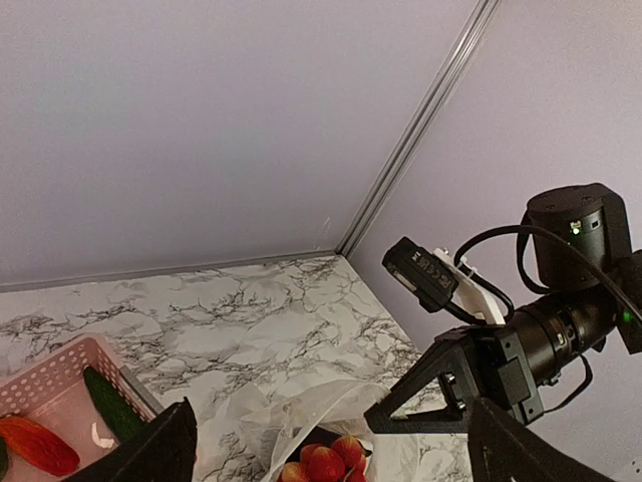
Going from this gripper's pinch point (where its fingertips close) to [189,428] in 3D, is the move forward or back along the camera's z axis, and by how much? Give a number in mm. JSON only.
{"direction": "back", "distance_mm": 17}

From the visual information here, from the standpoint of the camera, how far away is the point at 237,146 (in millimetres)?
516

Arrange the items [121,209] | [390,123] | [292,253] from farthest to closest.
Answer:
[292,253], [390,123], [121,209]

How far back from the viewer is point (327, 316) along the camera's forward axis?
0.677 m

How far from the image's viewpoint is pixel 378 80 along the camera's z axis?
578mm

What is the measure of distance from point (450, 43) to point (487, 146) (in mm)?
235

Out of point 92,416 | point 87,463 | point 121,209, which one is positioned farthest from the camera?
point 121,209

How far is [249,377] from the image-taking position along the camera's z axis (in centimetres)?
49.5

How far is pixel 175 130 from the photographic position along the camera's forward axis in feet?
1.424

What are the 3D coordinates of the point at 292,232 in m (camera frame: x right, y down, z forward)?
(-0.078, -0.034, 0.748)

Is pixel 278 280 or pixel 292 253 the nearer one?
pixel 278 280

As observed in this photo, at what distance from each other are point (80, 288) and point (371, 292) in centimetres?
62.1

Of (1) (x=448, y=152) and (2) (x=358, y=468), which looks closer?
(2) (x=358, y=468)

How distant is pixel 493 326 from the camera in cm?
19.1

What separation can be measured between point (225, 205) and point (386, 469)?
0.527 m

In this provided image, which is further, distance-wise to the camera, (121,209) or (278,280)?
(278,280)

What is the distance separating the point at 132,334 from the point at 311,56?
0.511 meters

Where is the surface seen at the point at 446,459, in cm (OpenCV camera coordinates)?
(21.6, 38.3, 50.6)

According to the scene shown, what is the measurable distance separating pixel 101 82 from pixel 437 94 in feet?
2.076

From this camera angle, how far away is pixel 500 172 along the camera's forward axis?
0.600 meters

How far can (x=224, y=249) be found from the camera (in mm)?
662

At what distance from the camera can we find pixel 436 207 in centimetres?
71.4

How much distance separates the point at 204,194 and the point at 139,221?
0.119 m

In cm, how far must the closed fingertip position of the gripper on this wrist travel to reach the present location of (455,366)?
12.8

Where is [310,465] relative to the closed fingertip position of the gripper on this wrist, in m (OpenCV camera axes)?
(-0.019, 0.177, 0.216)

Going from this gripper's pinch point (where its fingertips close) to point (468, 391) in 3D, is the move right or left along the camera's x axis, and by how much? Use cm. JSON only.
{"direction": "right", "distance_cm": 8.8}

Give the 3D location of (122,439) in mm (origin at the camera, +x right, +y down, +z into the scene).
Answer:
(-243, 227, 307)
